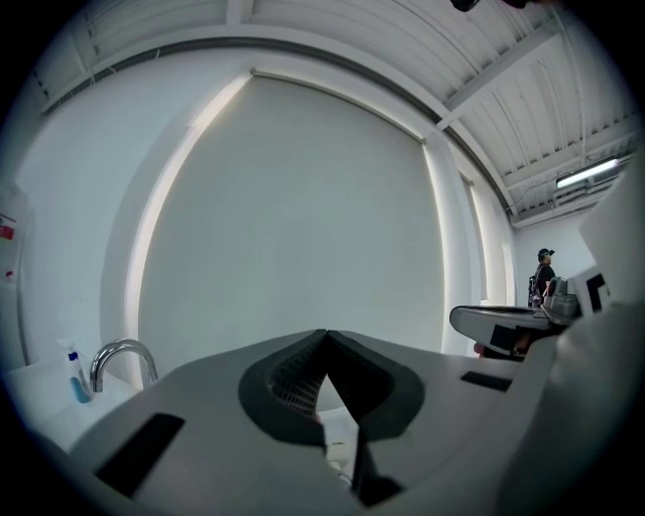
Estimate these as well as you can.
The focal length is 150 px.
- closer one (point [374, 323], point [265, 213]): point [265, 213]
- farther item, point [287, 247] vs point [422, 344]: point [422, 344]
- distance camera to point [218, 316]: 40 cm
